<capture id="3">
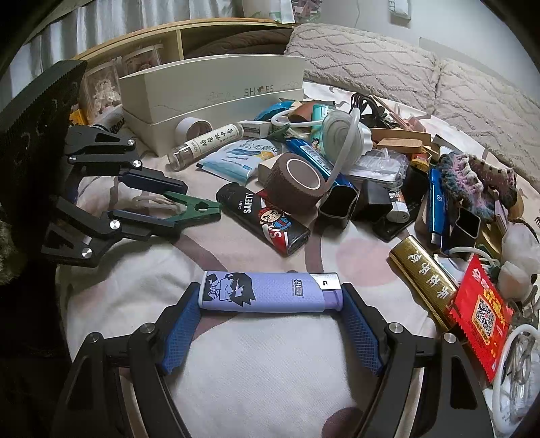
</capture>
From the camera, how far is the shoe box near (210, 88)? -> ~22.2 cm
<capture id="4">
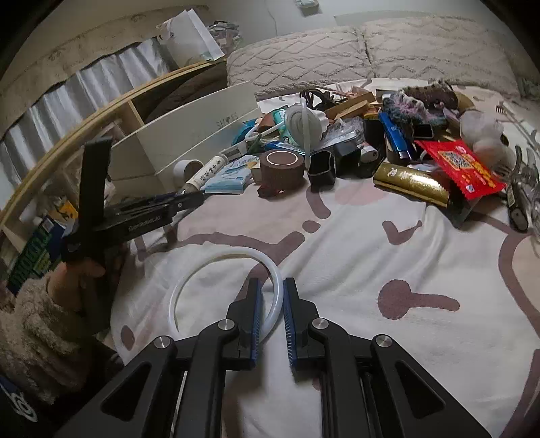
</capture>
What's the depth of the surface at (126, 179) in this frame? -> ~31.6 cm
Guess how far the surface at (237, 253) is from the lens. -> ~14.6 cm
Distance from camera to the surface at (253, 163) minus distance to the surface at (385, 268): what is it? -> ~15.3 cm
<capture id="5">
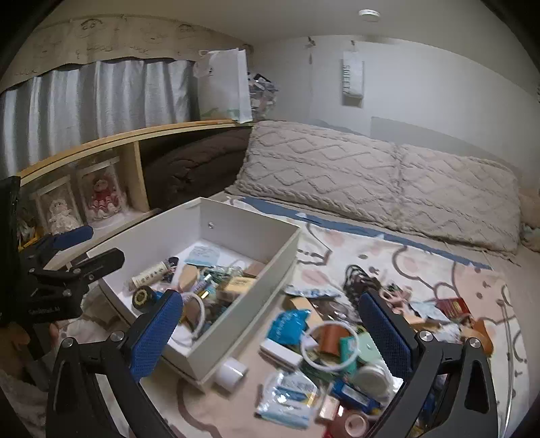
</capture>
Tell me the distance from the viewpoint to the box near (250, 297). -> ~24.7 cm
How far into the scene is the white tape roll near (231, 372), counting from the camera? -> ~20.7 cm
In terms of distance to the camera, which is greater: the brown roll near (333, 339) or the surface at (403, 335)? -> the brown roll near (333, 339)
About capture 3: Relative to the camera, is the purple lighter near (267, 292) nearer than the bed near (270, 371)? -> nope
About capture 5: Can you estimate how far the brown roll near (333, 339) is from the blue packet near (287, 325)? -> ~7.1 cm
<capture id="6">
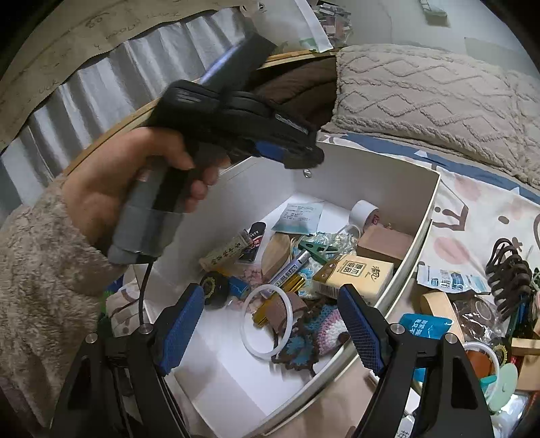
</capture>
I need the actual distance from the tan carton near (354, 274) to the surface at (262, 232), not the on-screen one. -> ~18.2 cm
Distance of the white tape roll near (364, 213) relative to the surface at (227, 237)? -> ~21.6 cm
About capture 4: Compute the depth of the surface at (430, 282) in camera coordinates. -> ~7.7 cm
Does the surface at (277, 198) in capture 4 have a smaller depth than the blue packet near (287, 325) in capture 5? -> yep
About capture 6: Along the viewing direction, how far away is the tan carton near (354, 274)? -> ~19.0 cm
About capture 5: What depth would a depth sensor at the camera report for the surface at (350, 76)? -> ~84.9 cm
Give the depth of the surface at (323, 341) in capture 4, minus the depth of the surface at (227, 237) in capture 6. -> -27.2 cm
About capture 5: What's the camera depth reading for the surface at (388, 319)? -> ~7.7 cm
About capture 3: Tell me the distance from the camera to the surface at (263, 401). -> ~6.7 cm
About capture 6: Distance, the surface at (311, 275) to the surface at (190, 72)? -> ~87.5 cm
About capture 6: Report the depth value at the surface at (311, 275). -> ~25.0 cm
